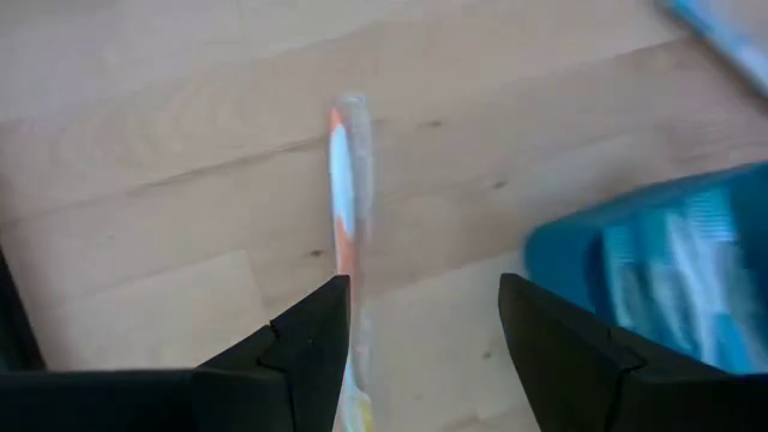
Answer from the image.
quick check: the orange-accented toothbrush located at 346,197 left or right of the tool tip left
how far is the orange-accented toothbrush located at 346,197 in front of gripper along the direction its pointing 110mm
